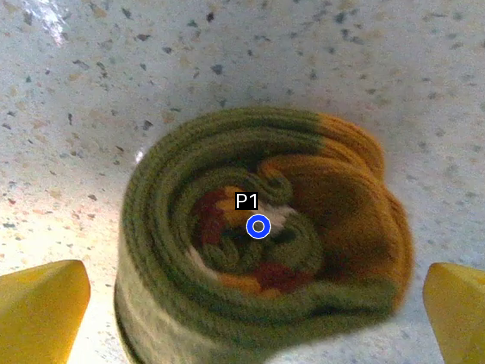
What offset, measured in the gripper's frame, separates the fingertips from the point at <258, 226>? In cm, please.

Right 0.1 centimetres; up 2.1 centimetres; back 0.2 centimetres.

